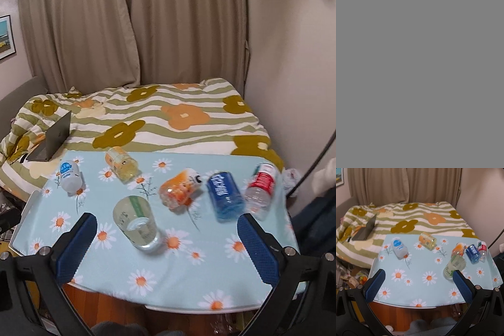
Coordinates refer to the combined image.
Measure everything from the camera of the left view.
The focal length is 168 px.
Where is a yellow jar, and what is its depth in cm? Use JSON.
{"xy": [122, 163], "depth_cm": 39.6}
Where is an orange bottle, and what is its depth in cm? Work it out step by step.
Pixel: (180, 190)
Endpoints: (162, 201), (200, 176)
Size in pixels = sqrt((200 - 162)^2 + (201 - 176)^2) = 45 px
Actual size: about 9.8 cm
Depth = focal length * actual size / size in pixels = 168 * 9.8 / 45 = 36.6 cm
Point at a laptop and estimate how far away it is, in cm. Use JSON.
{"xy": [52, 140], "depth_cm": 79.1}
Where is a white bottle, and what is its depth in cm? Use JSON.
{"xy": [70, 175], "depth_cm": 38.2}
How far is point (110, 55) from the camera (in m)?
1.21
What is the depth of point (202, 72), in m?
1.42
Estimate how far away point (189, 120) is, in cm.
94.0
